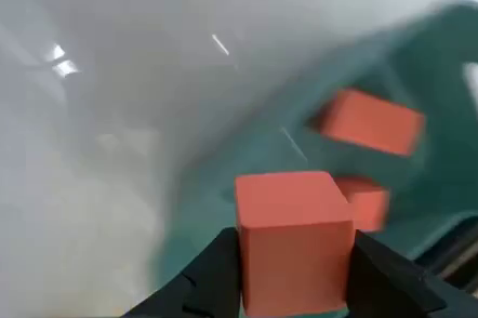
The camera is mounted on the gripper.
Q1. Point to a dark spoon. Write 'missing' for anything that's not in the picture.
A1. missing

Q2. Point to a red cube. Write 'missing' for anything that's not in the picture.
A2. (292, 227)

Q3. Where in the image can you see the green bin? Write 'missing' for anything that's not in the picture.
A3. (463, 137)

